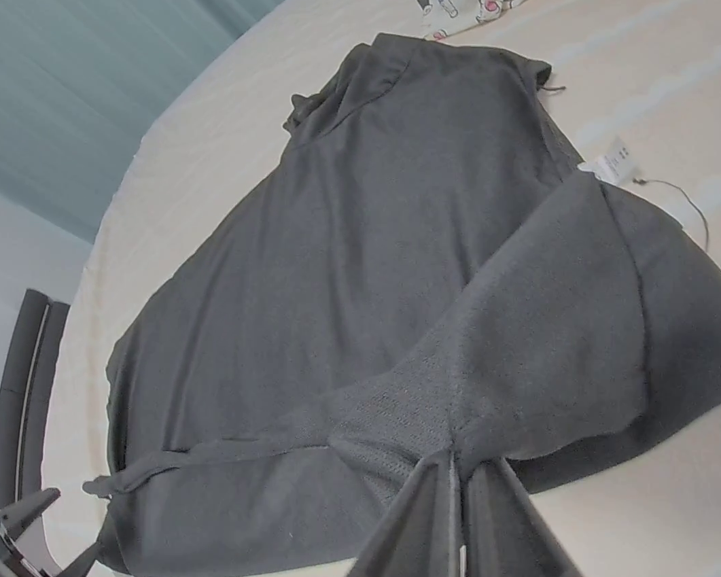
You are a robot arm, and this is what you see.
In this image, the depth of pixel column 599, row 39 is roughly 18.3 centimetres.
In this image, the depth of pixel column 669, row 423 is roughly 9.4 centimetres.
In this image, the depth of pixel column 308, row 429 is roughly 20.5 centimetres.
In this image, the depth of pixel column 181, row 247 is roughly 45.5 centimetres.
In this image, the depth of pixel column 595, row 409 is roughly 10.5 centimetres.
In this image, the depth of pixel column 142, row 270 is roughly 53.4 centimetres.
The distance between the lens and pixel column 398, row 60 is 28.8 centimetres.
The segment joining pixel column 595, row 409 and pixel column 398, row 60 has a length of 31.9 centimetres.
